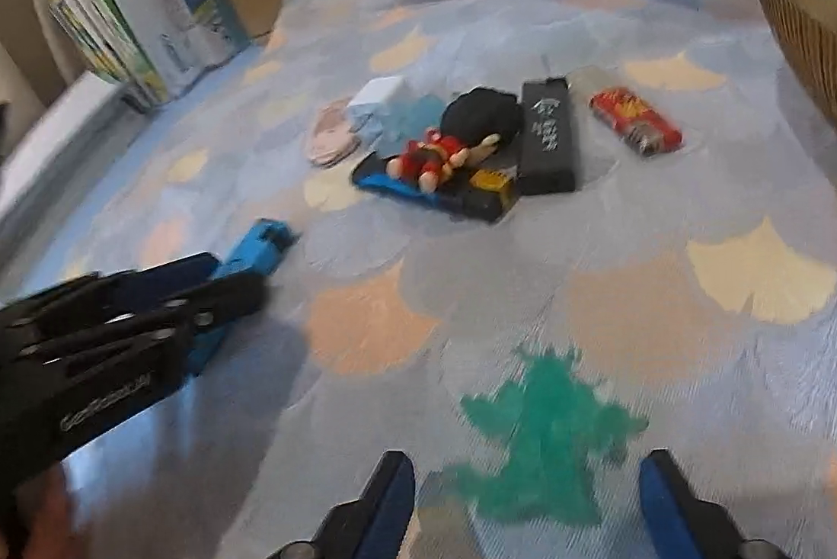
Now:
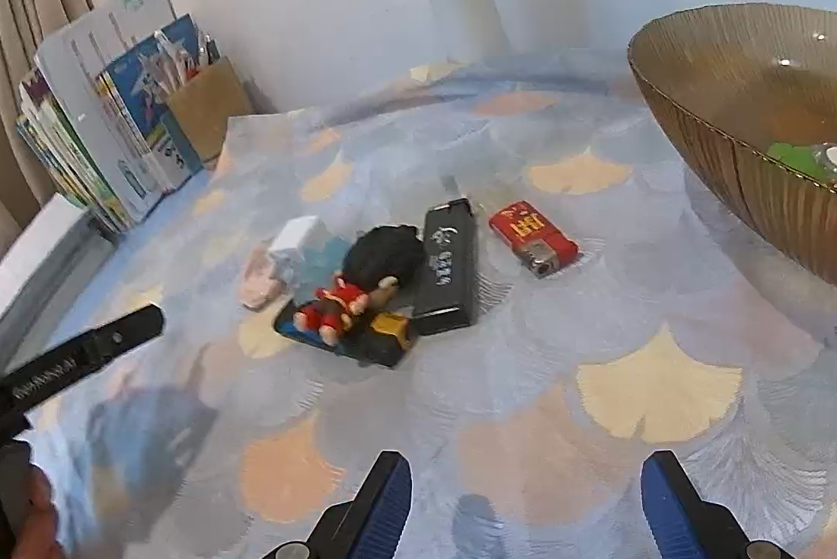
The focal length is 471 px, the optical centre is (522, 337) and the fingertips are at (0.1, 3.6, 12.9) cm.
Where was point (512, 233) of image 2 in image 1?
[615, 114]
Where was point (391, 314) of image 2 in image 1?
[493, 171]
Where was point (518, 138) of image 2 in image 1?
[611, 32]
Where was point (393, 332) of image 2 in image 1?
[496, 187]
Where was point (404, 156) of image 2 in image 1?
[498, 31]
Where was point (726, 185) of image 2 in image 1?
out of view
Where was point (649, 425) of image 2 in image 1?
[756, 304]
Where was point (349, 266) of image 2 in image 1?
[448, 120]
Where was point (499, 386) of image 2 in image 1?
[606, 251]
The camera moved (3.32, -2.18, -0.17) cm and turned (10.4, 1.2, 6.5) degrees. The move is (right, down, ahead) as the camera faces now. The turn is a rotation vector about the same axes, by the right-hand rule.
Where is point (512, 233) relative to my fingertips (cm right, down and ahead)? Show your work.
Match in image 1: (615, 114)
Lens distortion: too large to triangulate
Estimated depth ~ 20.9 cm
Right of the camera = (x - centre x) * depth / focal length = (512 - 522) * 20.9 / 471 = -0.4 cm
Down from the camera = (y - centre y) * depth / focal length = (233 - 337) * 20.9 / 471 = -4.6 cm
Offset = (right, down, depth) - fingertips = (-0.4, -4.6, 20.9) - (0.1, 3.6, 12.9) = (-0.5, -8.2, 8.0) cm
Is that point where the fingertips would close? no
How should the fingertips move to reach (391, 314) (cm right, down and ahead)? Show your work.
Match in image 1: (493, 171)
Lens distortion: small
Without the rotation = (493, 171) rotated by (-10.4, -1.2, -6.5) degrees = (471, 267)
Parallax in x = 471 - 391 = 80 px
Pixels from centre = 471 - 522 = -51 px
Depth = (focal length * move right - pixels from centre * move ahead) / parallax = (471 * 3.32 - (-51) * (-0.17)) / 80 = (1563.72 - 8.67) / 80 = 1555.05 / 80 = 19.4 cm
Right of the camera = (x - centre x) * depth / focal length = (391 - 522) * 19.4 / 471 = -5.4 cm
Down from the camera = (y - centre y) * depth / focal length = (314 - 337) * 19.4 / 471 = -0.9 cm
Offset = (right, down, depth) - fingertips = (-5.4, -0.9, 19.4) - (0.1, 3.6, 12.9) = (-5.5, -4.5, 6.5) cm
Is that point where the fingertips would close? no
